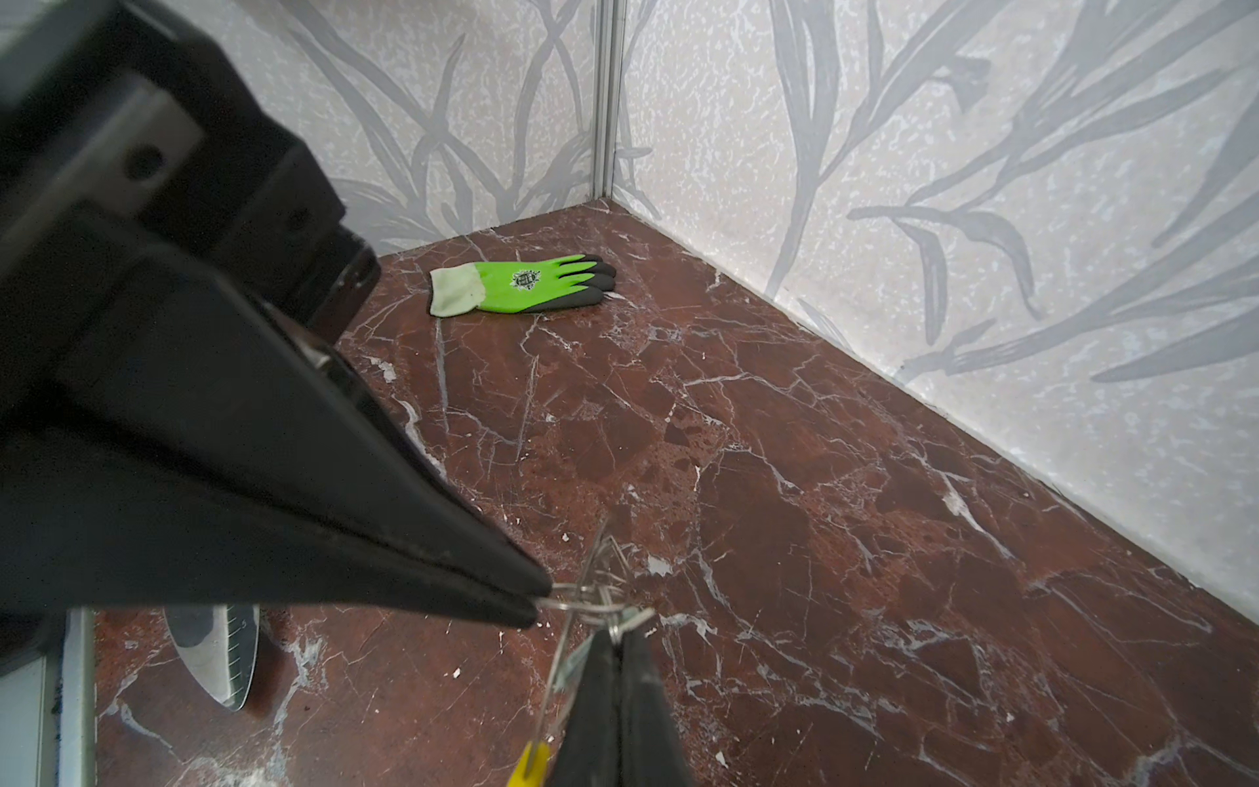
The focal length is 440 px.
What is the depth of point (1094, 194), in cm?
37.6
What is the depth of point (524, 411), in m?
0.451
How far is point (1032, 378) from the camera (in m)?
0.450
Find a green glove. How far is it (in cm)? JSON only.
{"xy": [509, 288], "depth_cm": 57.0}
